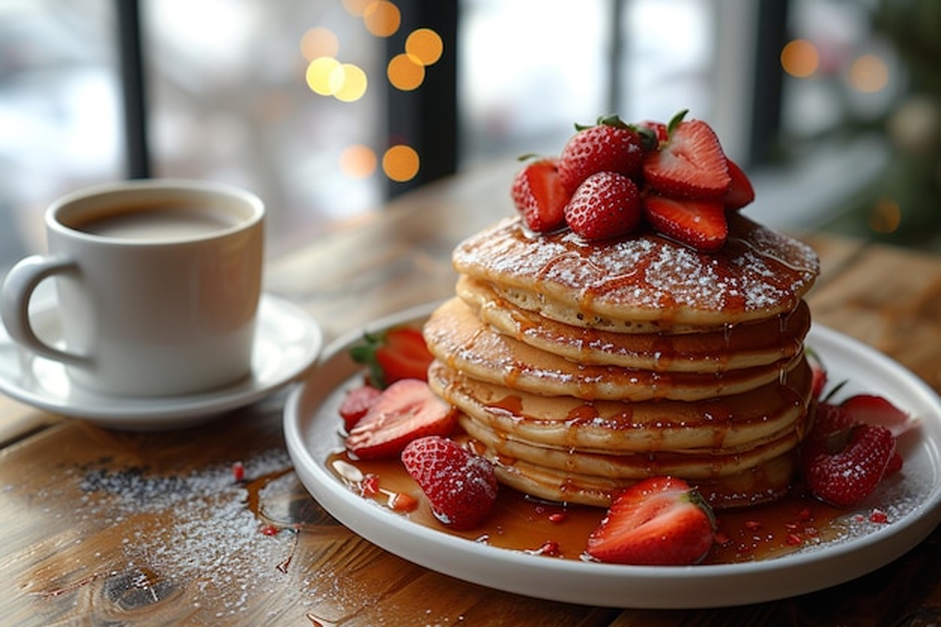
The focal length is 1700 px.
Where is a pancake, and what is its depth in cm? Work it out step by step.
Position in the image: (630, 418)
Endpoints: (432, 388), (804, 418)
Size in the image = sqrt((804 - 432)^2 + (418 - 388)^2) = 373 px
Real size ≈ 12.4 cm
Depth = focal length * real size / size in the image = 1700 * 12.4 / 373 = 56.5 cm
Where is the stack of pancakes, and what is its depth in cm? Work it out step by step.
Position in the image: (629, 361)
Endpoints: (427, 343), (809, 373)
Size in the image = sqrt((809 - 427)^2 + (373 - 343)^2) = 383 px
Real size ≈ 12.7 cm
Depth = focal length * real size / size in the image = 1700 * 12.7 / 383 = 56.4 cm
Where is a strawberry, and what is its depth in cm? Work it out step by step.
Position in the image: (654, 525)
Endpoints: (588, 539), (711, 514)
Size in the image = sqrt((711 - 588)^2 + (539 - 514)^2) = 126 px
Real size ≈ 3.9 cm
Depth = focal length * real size / size in the image = 1700 * 3.9 / 126 = 52.6 cm
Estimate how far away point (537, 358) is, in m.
0.569
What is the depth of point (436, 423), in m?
0.594
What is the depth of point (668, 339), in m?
0.556
